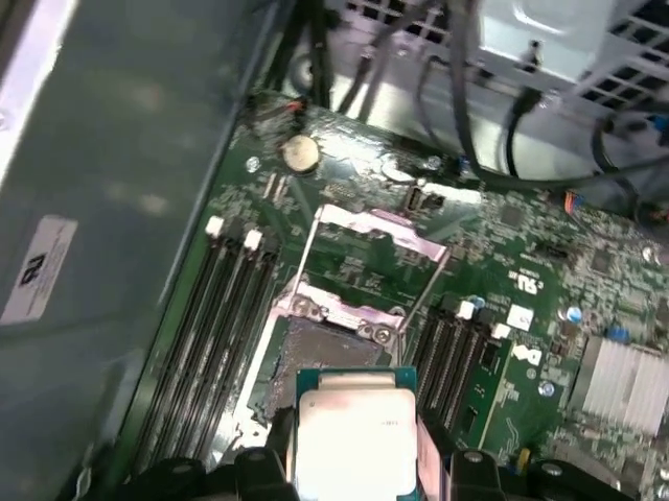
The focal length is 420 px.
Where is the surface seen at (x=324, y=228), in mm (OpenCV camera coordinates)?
(-4, -15, 228)

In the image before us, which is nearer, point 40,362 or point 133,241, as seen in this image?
point 40,362

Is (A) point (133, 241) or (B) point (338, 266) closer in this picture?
(A) point (133, 241)

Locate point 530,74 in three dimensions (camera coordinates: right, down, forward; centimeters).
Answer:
(7.7, -7.0, 16.0)

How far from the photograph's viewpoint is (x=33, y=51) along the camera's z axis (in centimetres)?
7.7

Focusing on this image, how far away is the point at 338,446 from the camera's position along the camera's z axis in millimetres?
145

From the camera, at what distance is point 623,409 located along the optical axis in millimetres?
220

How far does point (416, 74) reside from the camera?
9.87 inches

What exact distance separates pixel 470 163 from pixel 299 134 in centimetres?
9.3

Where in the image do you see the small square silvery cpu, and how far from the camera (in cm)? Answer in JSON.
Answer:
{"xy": [355, 432], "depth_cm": 14.5}

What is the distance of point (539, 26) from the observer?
0.15 meters

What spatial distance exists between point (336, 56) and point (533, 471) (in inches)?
9.25

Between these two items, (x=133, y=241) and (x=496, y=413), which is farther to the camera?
(x=496, y=413)

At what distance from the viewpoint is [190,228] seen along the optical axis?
0.720ft

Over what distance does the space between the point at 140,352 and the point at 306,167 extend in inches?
5.11

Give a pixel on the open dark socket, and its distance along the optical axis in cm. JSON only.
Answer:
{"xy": [324, 351], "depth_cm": 22.2}

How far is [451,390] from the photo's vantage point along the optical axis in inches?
8.72

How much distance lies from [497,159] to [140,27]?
204 mm

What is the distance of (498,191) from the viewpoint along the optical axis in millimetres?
235
